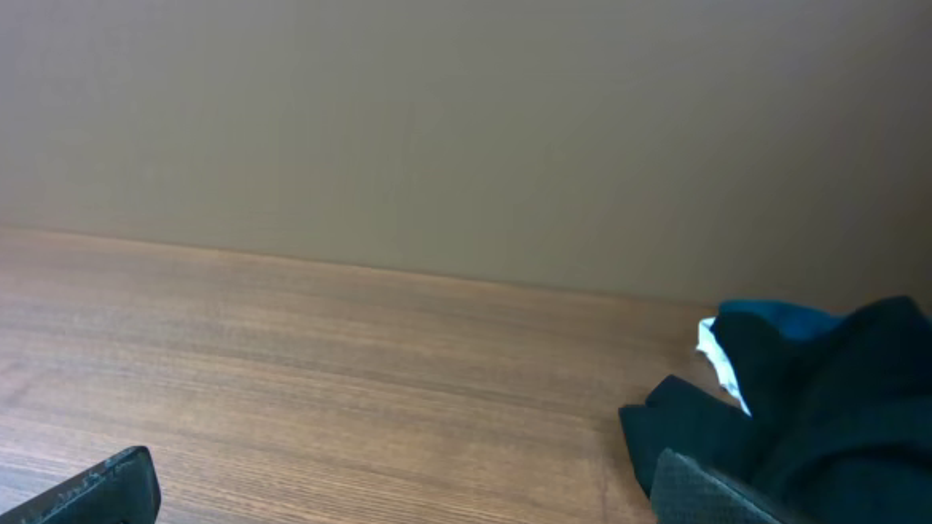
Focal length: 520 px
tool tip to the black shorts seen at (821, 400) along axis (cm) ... 22.3
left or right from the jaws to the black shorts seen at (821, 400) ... right
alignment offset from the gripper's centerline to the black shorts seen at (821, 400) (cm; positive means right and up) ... [28.1, -15.1]
